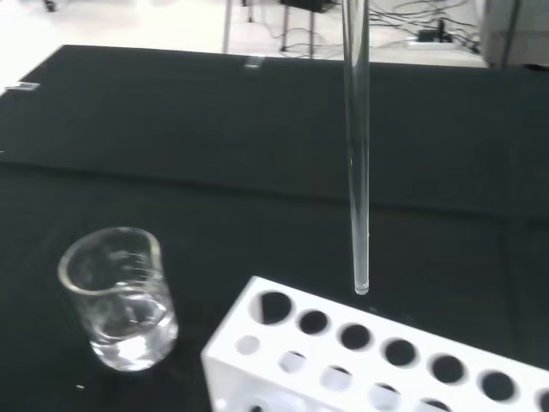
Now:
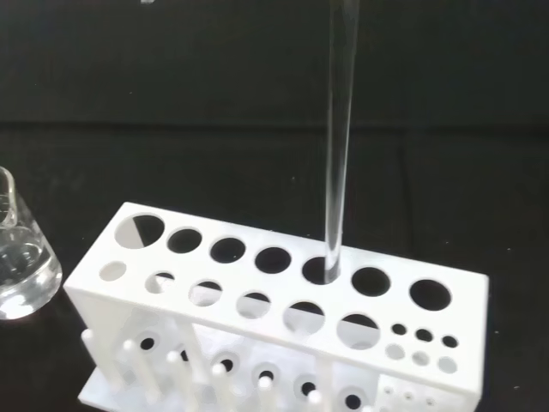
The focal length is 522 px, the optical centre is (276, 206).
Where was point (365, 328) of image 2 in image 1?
out of view
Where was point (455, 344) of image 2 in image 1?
out of view
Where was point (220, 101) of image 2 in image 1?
[319, 173]
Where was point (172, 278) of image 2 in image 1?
[303, 359]
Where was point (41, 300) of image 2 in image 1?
[158, 357]
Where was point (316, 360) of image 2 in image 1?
out of view
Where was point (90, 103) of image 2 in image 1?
[199, 164]
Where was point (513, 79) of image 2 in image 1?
out of view
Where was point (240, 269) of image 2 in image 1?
[369, 358]
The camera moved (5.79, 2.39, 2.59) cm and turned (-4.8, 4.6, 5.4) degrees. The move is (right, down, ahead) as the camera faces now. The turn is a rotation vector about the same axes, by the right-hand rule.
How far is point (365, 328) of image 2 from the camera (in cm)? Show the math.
Match in image 1: out of view, so can't triangulate
Depth by eye ≈ 36.3 cm
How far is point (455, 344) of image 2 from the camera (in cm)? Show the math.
Match in image 1: out of view, so can't triangulate
Depth by eye ≈ 26.6 cm
